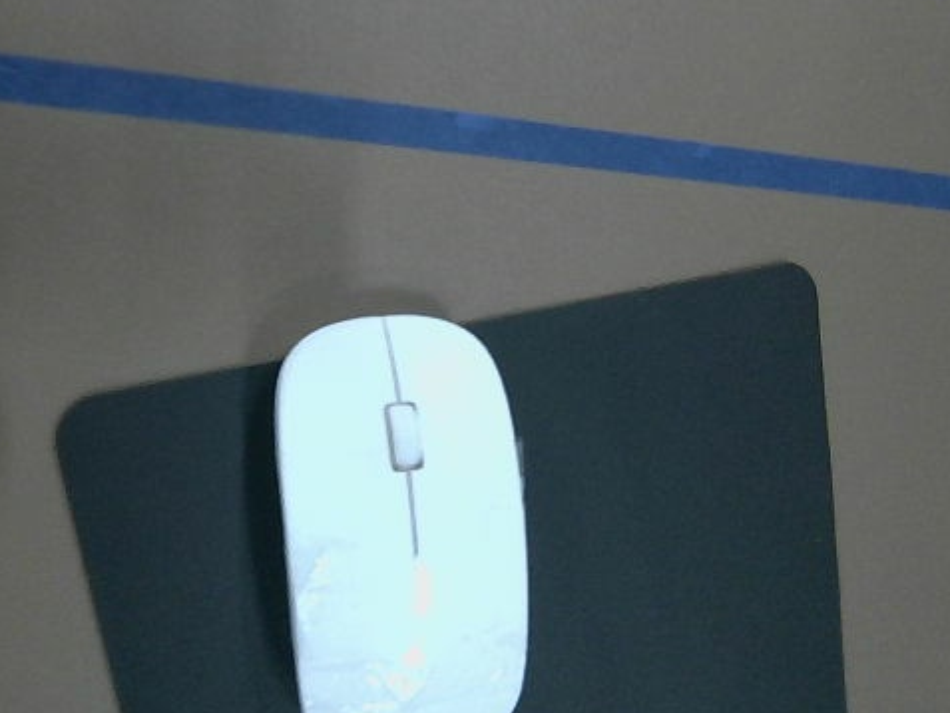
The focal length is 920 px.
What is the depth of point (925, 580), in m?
0.284
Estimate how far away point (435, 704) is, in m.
0.213
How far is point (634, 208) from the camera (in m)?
0.239
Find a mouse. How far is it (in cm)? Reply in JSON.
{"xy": [399, 540], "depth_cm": 20.6}
